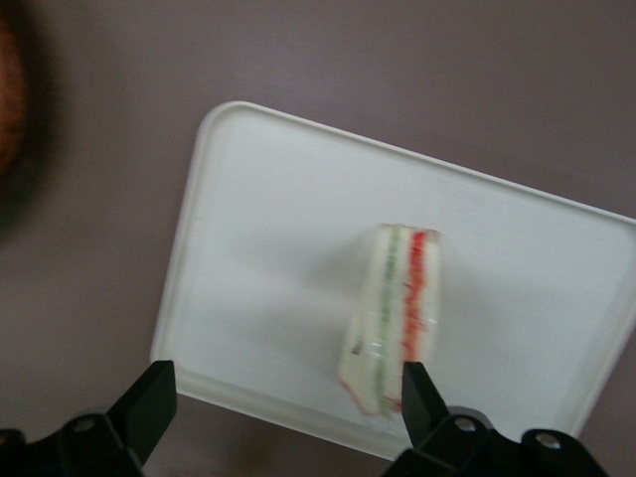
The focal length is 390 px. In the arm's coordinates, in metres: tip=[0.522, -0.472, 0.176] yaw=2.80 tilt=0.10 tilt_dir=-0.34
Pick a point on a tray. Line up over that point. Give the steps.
Tray: at (290, 194)
Going straight down, the gripper lands at: (325, 271)
Offset right in the picture ≈ -0.028 m
Offset up in the picture ≈ 0.067 m
Picture right, in the arm's axes = (cos(yaw), sin(yaw)) = (cos(2.80), sin(2.80)) = (-0.942, 0.335)
Picture up, in the arm's axes = (-sin(yaw), cos(yaw)) = (-0.335, -0.942)
Move = offset right × picture right + offset up × picture up = -0.028 × (-0.942, 0.335) + 0.067 × (-0.335, -0.942) = (0.004, -0.072) m
Target = tip + move = (0.522, -0.472) + (0.004, -0.072) = (0.526, -0.544) m
Distance to move = √(0.004² + (-0.072)²) = 0.072 m
Lined up before moving (within 0.02 m)? 0.072 ≥ 0.02, so no
